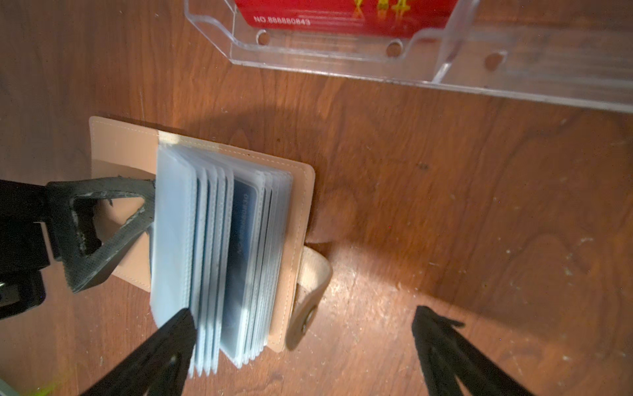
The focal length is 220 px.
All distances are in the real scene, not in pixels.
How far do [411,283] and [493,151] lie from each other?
6.4cm

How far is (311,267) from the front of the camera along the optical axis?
0.394 ft

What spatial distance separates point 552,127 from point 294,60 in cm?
10.7

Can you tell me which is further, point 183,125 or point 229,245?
point 183,125

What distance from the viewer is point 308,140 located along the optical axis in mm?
111

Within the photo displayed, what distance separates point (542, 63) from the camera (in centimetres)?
8.1

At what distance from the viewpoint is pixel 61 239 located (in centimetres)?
14.4

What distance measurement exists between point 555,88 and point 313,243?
11.3 cm

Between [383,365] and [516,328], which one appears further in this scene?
[383,365]

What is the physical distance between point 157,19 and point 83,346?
268 millimetres

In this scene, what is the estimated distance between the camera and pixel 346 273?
11.7 cm

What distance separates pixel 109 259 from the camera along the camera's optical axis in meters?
0.14

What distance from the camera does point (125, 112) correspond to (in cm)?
14.6

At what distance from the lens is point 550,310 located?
9.3 cm

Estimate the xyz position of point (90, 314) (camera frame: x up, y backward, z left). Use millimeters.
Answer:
(-98, -194, 189)

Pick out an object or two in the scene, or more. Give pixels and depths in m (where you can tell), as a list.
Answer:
- clear acrylic tiered rack [514,78]
- beige card holder [303,191]: 0.111 m

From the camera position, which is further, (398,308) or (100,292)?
(100,292)

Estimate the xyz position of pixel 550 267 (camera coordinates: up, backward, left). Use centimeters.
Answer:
(-2.8, -9.1, -10.0)
